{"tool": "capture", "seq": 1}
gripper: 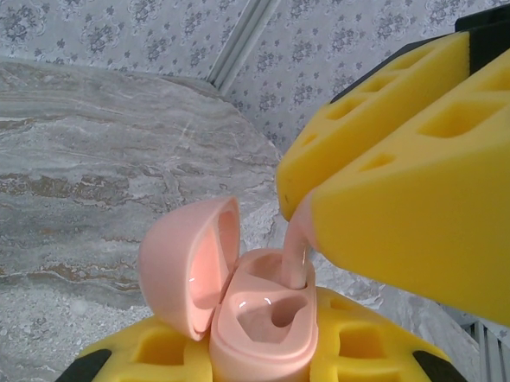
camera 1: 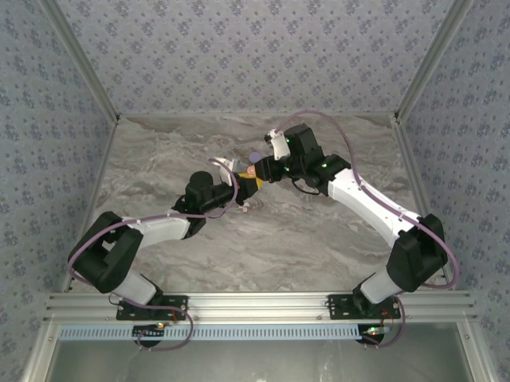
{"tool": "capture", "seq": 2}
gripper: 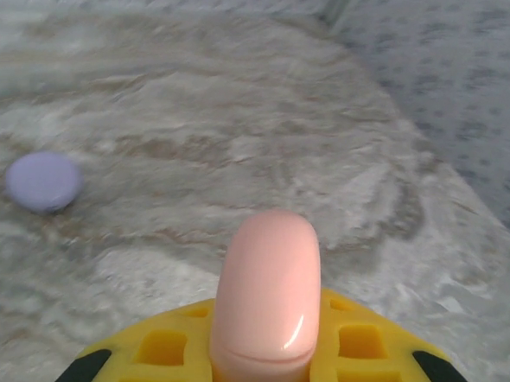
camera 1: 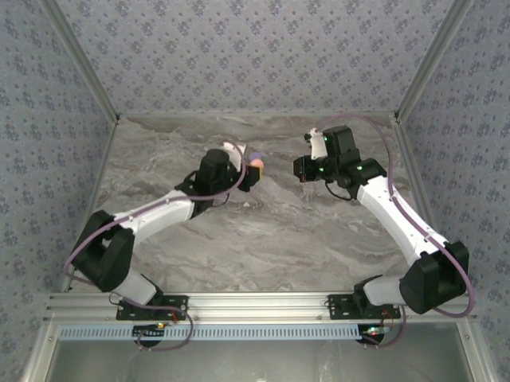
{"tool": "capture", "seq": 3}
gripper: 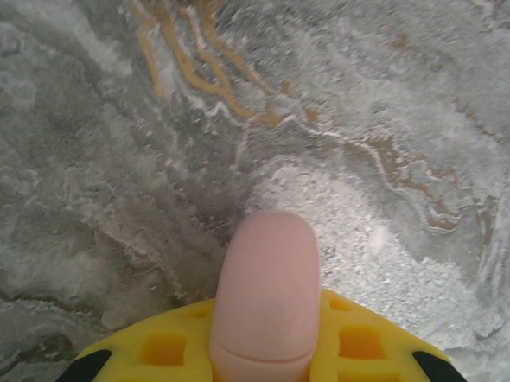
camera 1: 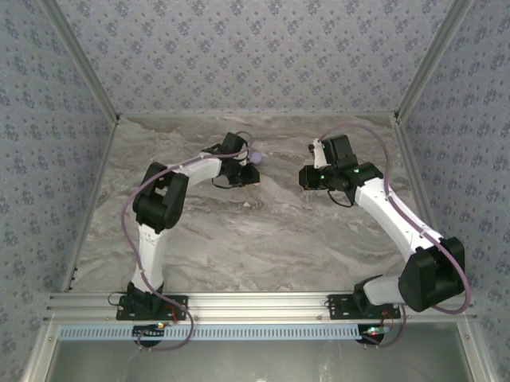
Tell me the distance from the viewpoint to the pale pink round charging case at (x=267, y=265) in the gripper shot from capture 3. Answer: 6.5 cm
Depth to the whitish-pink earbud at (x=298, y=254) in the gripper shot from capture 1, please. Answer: 7.5 cm
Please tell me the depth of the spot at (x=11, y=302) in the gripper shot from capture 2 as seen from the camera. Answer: 21.7 cm
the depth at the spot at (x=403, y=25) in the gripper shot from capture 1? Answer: 58.9 cm
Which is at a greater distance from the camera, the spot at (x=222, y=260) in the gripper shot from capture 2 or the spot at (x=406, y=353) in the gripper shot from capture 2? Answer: the spot at (x=222, y=260) in the gripper shot from capture 2
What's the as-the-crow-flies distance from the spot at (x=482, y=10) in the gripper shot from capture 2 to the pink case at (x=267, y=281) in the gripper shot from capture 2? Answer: 65.5 cm
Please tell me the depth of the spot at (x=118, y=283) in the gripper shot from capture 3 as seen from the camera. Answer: 8.9 cm
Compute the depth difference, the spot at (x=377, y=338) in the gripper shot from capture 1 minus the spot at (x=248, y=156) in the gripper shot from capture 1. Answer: -52.5 cm
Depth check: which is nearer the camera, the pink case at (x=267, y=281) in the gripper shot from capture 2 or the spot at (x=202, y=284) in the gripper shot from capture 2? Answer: the pink case at (x=267, y=281) in the gripper shot from capture 2
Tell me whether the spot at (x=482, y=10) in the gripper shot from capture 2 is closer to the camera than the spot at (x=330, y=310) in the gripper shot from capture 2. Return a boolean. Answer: false
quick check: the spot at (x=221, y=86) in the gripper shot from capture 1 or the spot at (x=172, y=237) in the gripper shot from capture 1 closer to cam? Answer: the spot at (x=172, y=237) in the gripper shot from capture 1
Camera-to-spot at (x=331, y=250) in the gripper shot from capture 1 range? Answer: 6.2 cm
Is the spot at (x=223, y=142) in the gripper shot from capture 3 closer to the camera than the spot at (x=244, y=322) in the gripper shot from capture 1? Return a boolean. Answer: false
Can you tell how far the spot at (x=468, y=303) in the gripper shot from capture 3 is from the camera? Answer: 21.2 cm
